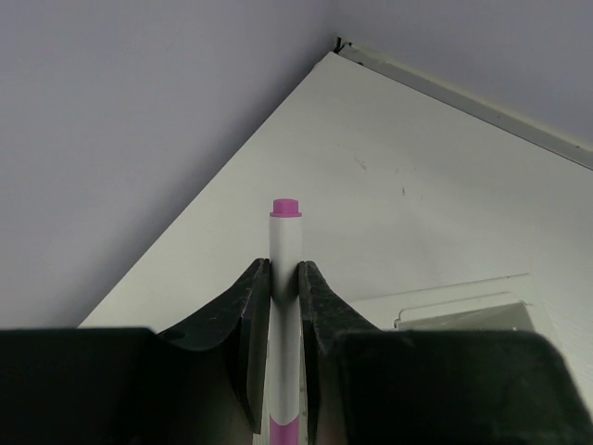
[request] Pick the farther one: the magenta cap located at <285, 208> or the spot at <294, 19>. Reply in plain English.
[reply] Comparing the spot at <294, 19> and the magenta cap located at <285, 208>, the more distant object is the spot at <294, 19>.
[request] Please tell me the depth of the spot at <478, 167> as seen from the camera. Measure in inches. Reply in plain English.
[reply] The estimated depth of the spot at <478, 167> from the camera is 15.6 inches.
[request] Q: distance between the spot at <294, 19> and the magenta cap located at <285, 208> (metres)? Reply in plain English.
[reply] distance from the spot at <294, 19> to the magenta cap located at <285, 208> is roughly 0.351 metres
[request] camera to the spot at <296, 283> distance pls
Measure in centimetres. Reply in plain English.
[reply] From the viewpoint of this photo, the spot at <296, 283> is 14.3 centimetres away.
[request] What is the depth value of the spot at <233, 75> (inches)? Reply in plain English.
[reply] The depth of the spot at <233, 75> is 14.5 inches.
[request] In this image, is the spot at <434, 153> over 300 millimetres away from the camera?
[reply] yes
